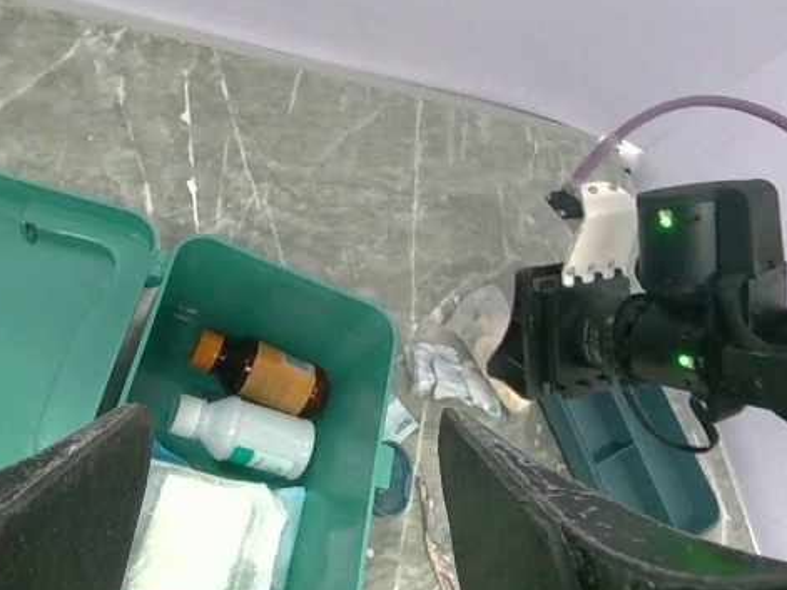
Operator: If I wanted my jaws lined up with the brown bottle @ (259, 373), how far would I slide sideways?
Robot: Best guess: 4.7 centimeters left.
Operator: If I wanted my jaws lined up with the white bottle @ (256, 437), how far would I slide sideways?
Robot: Best guess: 4.6 centimeters left.
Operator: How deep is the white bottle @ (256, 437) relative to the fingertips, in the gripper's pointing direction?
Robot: Around 16.1 centimeters to go.
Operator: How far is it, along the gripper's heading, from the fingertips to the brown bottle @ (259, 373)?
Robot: Close to 20.7 centimeters.
